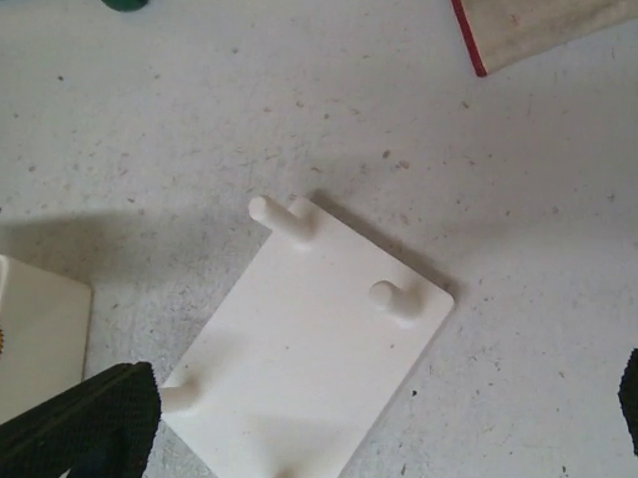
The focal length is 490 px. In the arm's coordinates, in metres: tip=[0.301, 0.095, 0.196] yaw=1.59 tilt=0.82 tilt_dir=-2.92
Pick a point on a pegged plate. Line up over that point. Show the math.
Pegged plate: pixel (312, 379)
Where the gripper would land: (458, 379)
Error right in the image ~ -0.081 m
Error up in the image ~ 0.000 m
Image right, in the arm's axes = (cos(yaw), sin(yaw)) = (cos(1.59), sin(1.59)) = (-0.019, 1.000)
Image up, in the arm's axes = (-sin(yaw), cos(yaw)) = (-1.000, -0.019)
Move = error right * image right + error up * image up = -0.081 * (-0.019, 1.000) + 0.000 * (-1.000, -0.019) = (0.002, -0.081) m
New position = tip + move = (0.301, 0.095) + (0.002, -0.081) = (0.303, 0.014) m
Length of the move = sqrt(0.002**2 + (-0.081)**2) = 0.081 m
Lined up already (within 0.02 m)? 0.081 >= 0.02, so no
